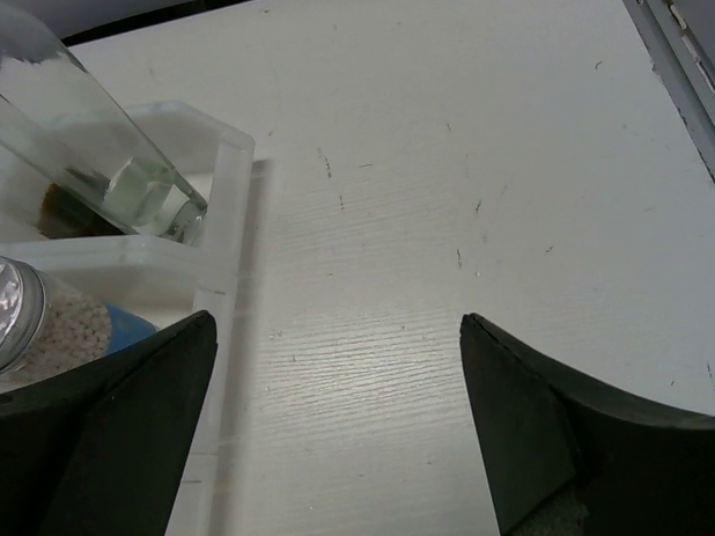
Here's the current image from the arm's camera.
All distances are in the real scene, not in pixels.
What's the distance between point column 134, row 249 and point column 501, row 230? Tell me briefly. 0.256 metres
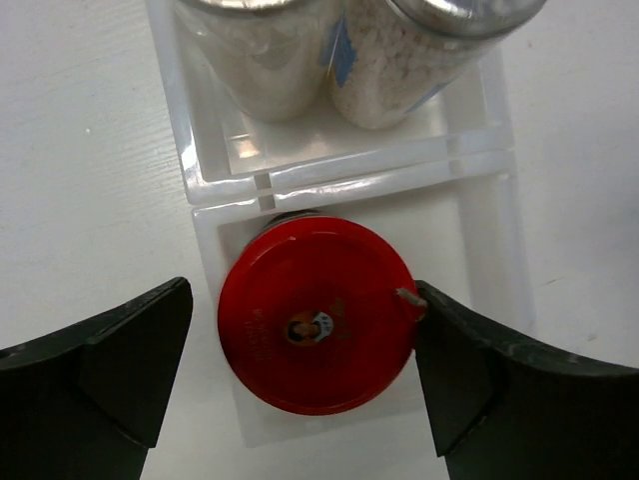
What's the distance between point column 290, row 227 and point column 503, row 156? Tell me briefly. 0.129 metres
